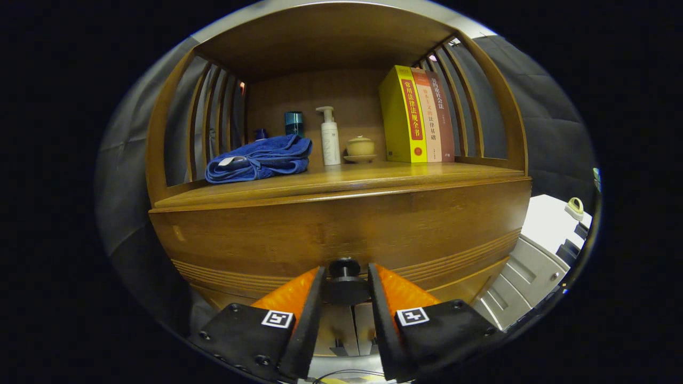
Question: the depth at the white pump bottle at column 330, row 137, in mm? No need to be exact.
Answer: 478 millimetres

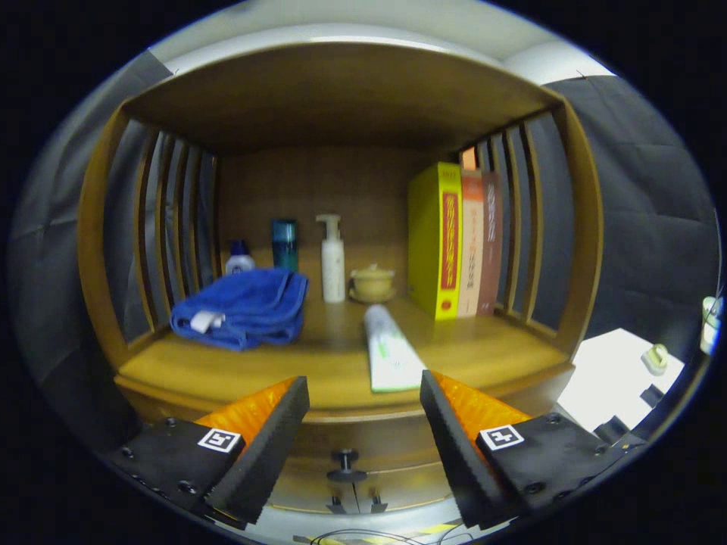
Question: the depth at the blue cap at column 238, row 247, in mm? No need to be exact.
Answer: 489 millimetres

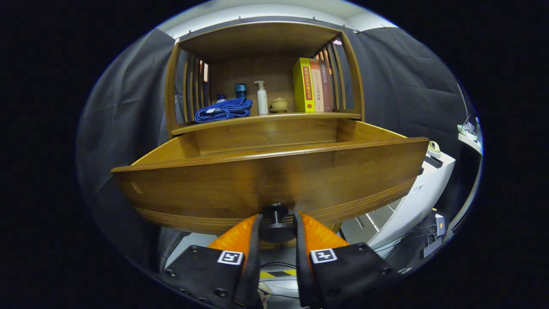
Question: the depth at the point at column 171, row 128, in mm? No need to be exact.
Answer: 323 millimetres

